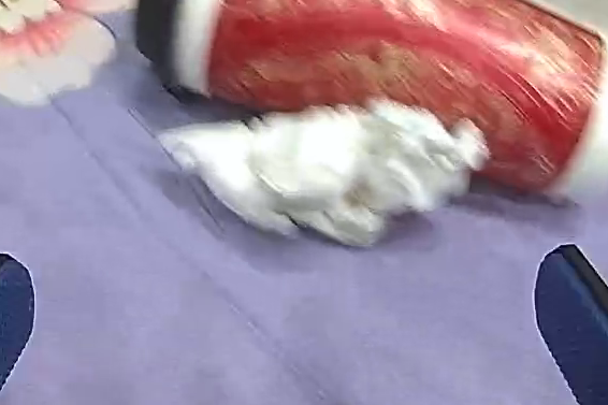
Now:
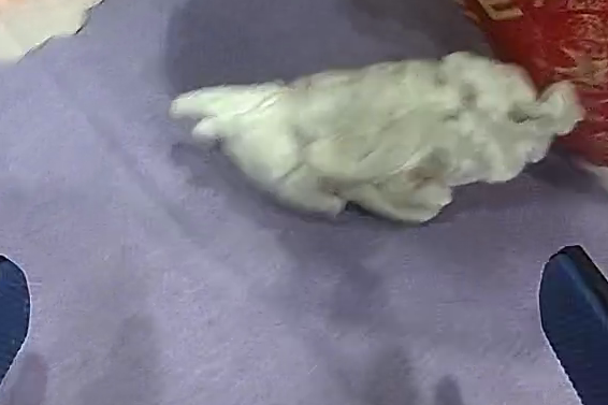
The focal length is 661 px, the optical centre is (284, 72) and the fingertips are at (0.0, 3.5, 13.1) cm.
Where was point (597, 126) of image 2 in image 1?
[504, 163]
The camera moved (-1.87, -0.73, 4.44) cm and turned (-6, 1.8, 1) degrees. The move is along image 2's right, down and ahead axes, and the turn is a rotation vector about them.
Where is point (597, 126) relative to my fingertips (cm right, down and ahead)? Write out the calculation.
Match in image 1: (504, 163)
Lens distortion: too large to triangulate
Depth ≈ 16.9 cm
Right of the camera ≈ 8.7 cm
Down from the camera ≈ 1.5 cm
From the fingertips = (right, down, depth) − fingertips = (8.7, 1.5, 16.9) − (0.0, 3.5, 13.1) = (8.7, -2.0, 3.8) cm
Between the fingers? no
